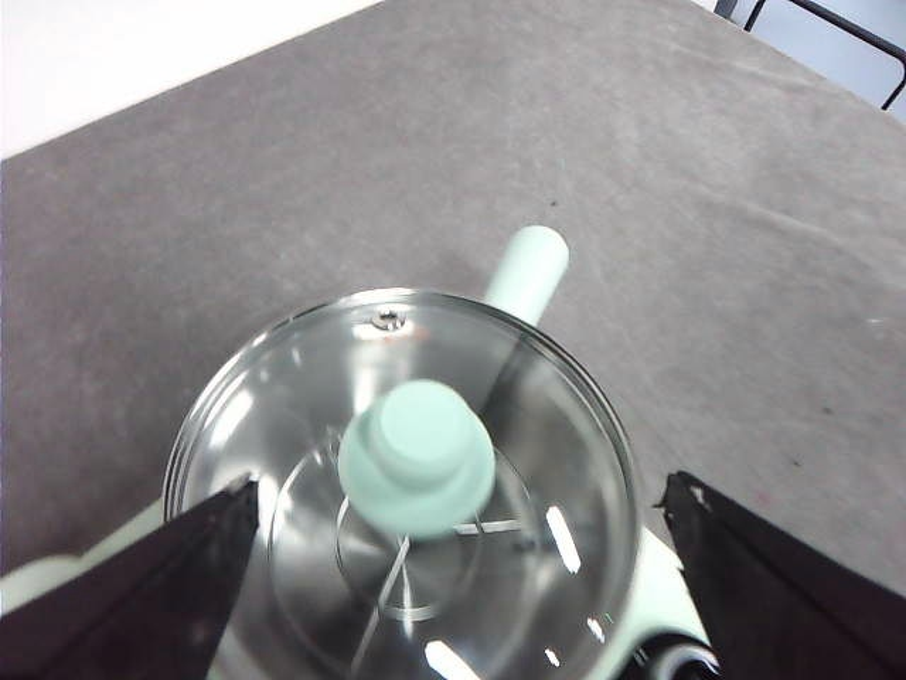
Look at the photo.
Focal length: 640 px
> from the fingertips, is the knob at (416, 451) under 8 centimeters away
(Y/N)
Y
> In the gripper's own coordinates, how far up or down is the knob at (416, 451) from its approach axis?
down 2.4 centimeters
